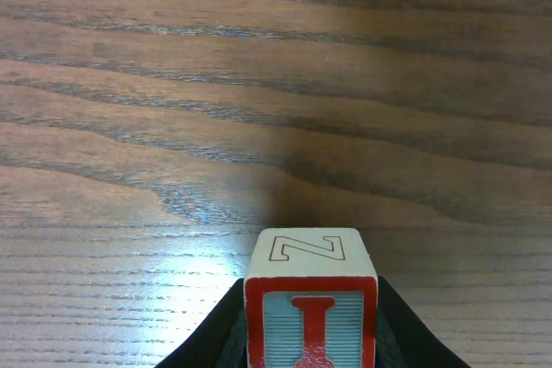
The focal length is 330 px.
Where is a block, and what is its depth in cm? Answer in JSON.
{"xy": [312, 275], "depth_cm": 7.2}
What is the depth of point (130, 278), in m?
0.11
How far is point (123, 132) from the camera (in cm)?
11.1
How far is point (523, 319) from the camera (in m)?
0.11
